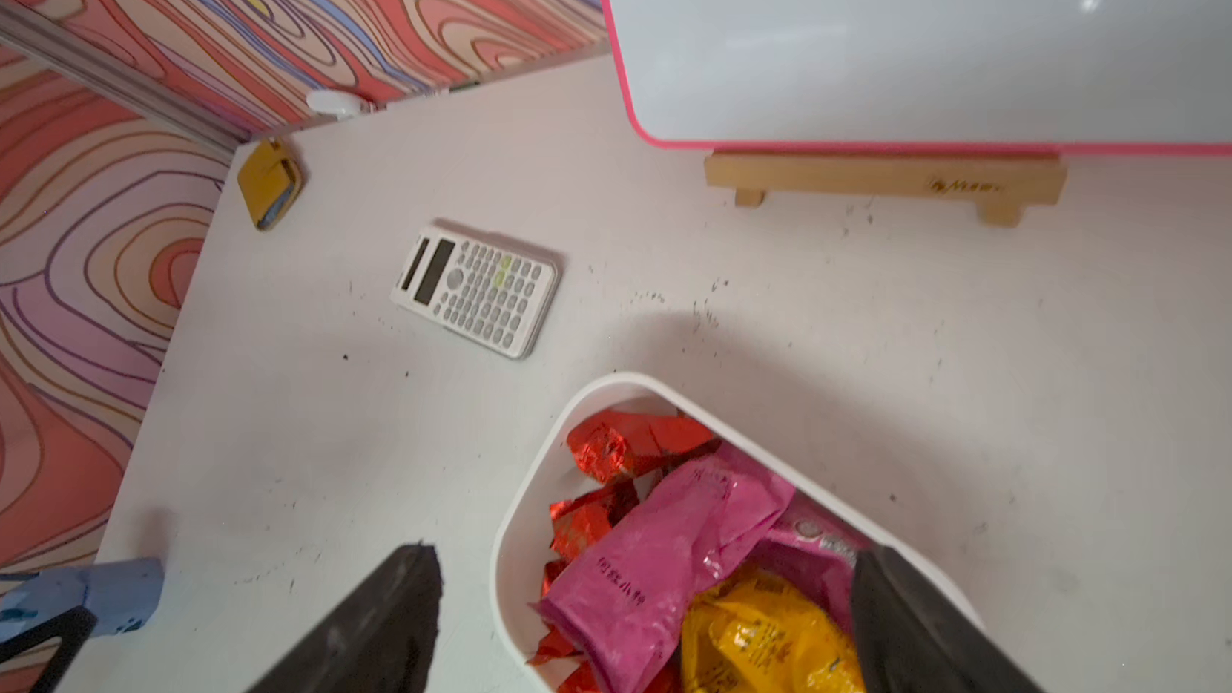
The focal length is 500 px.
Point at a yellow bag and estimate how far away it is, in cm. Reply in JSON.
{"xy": [770, 659], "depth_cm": 21.5}
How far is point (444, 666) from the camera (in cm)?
35.4
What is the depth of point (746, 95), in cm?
31.6
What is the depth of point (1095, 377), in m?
0.275
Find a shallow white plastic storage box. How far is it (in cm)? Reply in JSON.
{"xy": [557, 486], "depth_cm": 32.7}
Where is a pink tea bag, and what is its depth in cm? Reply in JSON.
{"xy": [616, 600], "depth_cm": 22.0}
